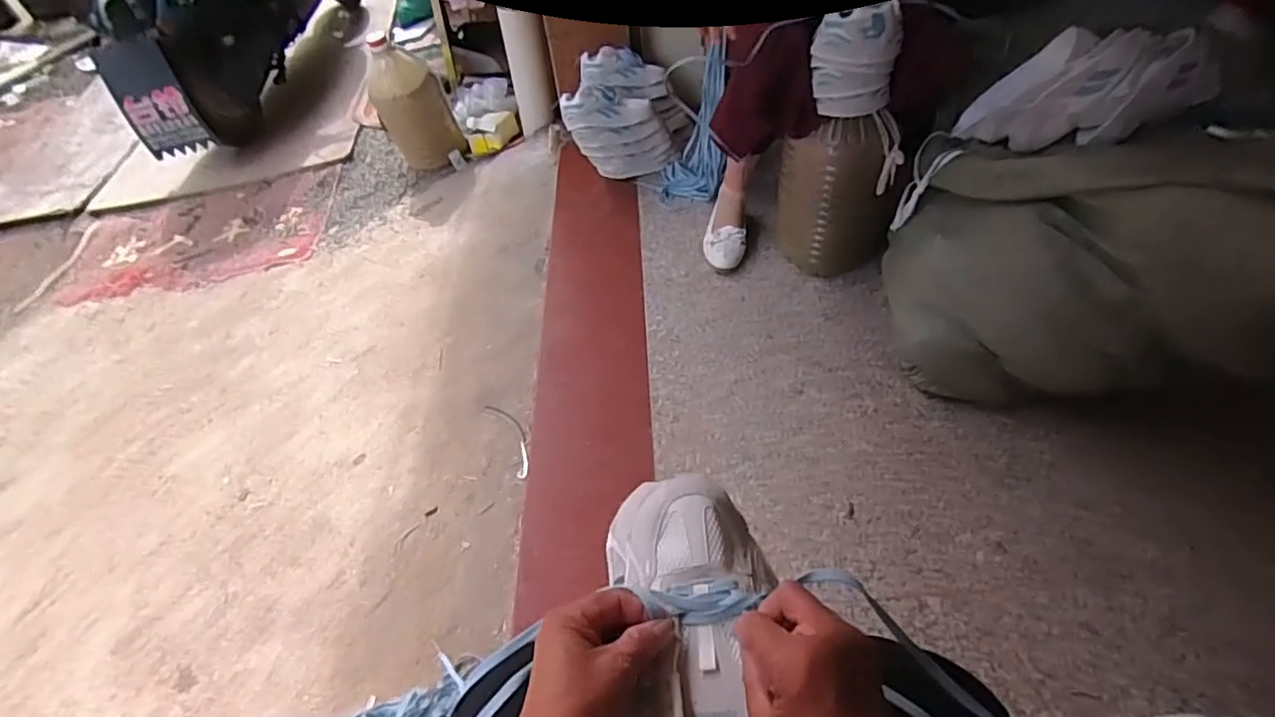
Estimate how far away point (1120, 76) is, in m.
0.868
